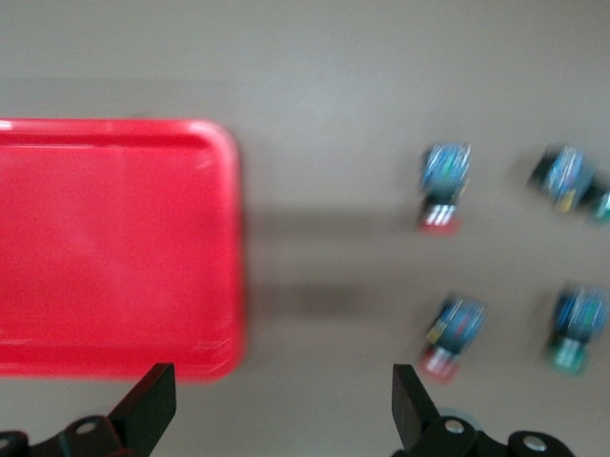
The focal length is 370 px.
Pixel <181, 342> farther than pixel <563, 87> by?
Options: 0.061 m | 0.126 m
0.061 m
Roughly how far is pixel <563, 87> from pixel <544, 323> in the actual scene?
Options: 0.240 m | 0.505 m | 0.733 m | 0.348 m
0.240 m
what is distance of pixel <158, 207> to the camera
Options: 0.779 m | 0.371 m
0.371 m
